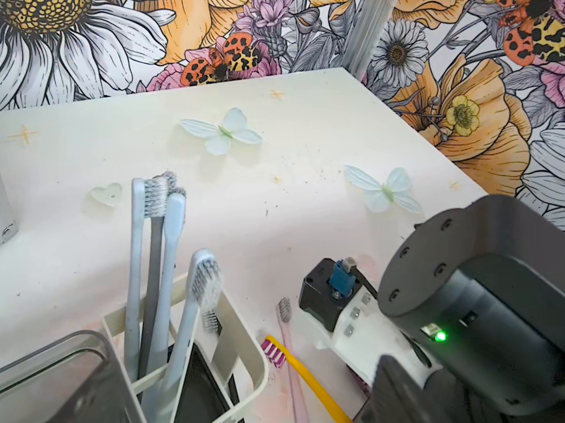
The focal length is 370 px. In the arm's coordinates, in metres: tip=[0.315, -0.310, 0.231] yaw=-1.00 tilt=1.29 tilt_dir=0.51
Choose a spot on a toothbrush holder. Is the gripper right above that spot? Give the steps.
Toothbrush holder: pixel (252, 367)
Where the gripper would land: below the picture
Error right in the picture: about 0.028 m
Error up in the picture: about 0.053 m
Picture right, in the arm's axes = (cos(yaw), sin(yaw)) = (cos(-1.00), sin(-1.00)) = (0.540, -0.841)
Picture up, in the arm's axes = (-sin(yaw), cos(yaw)) = (0.841, 0.540)
Move = error right * picture right + error up * picture up = 0.028 * (0.540, -0.841) + 0.053 * (0.841, 0.540) = (0.060, 0.005) m
Goal = tip + move = (0.315, -0.310) + (0.060, 0.005) = (0.375, -0.305) m
Distance to move = sqrt(0.060^2 + 0.005^2) = 0.060 m
Lined up (within 0.02 m)? 0.060 >= 0.02, so no
